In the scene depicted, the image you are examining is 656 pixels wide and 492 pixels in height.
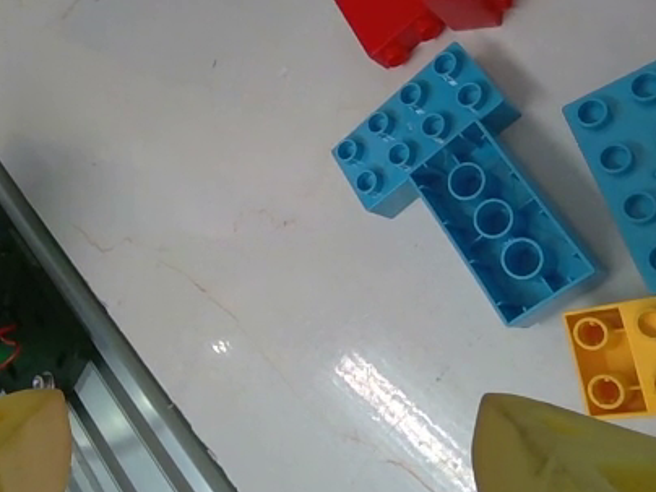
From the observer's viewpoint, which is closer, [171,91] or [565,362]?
[565,362]

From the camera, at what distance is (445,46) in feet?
0.83

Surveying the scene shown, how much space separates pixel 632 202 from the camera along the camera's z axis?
0.634ft

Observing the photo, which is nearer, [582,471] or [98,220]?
[582,471]

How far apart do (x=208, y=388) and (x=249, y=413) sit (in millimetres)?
27

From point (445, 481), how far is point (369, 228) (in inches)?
3.83

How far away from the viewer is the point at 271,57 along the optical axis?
30.6 centimetres

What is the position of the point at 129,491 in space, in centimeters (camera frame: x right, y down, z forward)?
(-10.1, 12.4, 32.4)

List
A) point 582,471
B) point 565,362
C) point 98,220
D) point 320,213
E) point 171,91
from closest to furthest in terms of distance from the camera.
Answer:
point 582,471, point 565,362, point 320,213, point 171,91, point 98,220

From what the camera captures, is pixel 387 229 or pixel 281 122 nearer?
pixel 387 229

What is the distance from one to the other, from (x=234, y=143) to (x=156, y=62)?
8.7cm

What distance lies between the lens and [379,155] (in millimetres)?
243

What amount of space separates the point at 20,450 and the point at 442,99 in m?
0.19

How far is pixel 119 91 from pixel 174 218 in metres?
0.10

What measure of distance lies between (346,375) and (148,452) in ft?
0.41

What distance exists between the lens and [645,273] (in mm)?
190

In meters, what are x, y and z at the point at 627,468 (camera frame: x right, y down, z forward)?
(0.033, 0.025, 0.077)

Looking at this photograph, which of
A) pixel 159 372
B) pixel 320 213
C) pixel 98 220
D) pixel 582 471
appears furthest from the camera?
pixel 98 220

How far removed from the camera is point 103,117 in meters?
0.38

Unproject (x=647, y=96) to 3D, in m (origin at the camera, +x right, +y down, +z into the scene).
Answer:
(0.094, -0.044, 0.195)

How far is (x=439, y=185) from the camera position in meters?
0.23

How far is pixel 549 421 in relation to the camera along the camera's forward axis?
8.6 centimetres

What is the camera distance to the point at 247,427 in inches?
11.29
